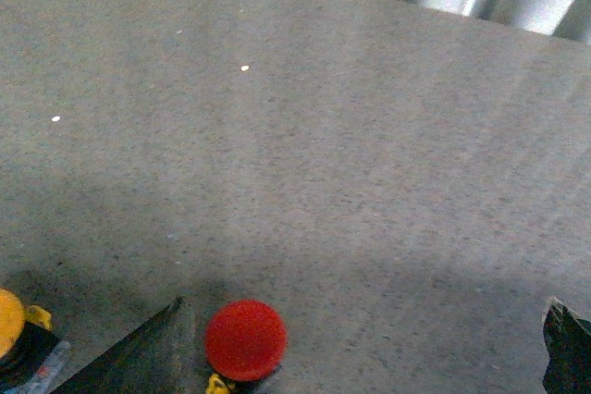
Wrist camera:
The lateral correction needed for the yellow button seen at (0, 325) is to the left.
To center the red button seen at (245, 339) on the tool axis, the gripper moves 5 centimetres left and 7 centimetres down.
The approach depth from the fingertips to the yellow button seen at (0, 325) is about 6 centimetres.
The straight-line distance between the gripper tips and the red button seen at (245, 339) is 11 centimetres.
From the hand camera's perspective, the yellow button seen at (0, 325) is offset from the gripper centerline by 6 centimetres down.
